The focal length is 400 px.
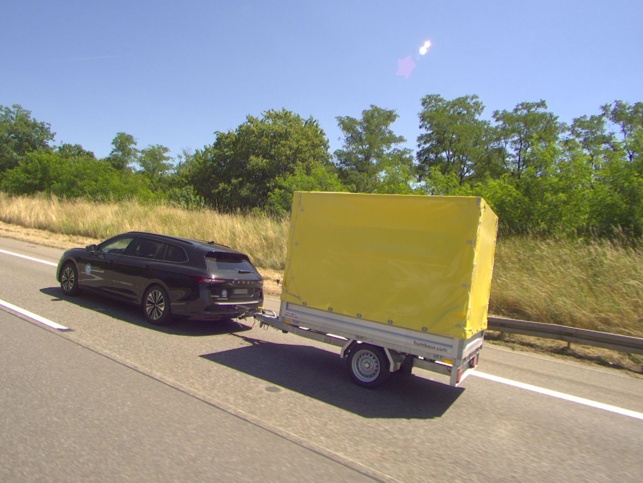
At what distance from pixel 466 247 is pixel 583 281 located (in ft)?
29.6

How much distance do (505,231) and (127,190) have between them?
2846 cm

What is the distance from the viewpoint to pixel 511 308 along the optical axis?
13.2ft

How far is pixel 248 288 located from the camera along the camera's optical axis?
223 inches

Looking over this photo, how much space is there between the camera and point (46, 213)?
86.0 feet

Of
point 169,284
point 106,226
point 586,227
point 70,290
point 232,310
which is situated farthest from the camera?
point 106,226

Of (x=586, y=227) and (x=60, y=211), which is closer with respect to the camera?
(x=586, y=227)

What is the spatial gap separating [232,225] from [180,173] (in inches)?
543

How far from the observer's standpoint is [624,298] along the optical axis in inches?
410

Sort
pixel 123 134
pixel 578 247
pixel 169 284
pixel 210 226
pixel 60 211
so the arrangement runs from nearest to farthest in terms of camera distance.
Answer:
pixel 169 284 → pixel 578 247 → pixel 210 226 → pixel 60 211 → pixel 123 134

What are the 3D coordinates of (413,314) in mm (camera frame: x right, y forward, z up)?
(1017, 4446, -780)

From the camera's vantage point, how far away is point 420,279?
446 centimetres

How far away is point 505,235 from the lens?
13.5ft

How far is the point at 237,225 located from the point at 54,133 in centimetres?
4387

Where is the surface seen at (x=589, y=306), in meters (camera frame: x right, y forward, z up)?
(6.71, 10.34, -1.59)

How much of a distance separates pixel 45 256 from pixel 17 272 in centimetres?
599

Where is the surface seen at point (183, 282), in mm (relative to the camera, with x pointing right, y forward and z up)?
(-2150, 6043, -611)

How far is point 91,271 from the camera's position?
733 centimetres

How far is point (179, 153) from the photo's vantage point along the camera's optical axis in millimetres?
36406

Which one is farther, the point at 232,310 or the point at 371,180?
the point at 371,180

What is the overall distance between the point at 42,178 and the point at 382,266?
133 feet

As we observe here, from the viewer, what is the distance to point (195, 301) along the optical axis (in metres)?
5.90

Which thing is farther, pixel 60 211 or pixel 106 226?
pixel 60 211
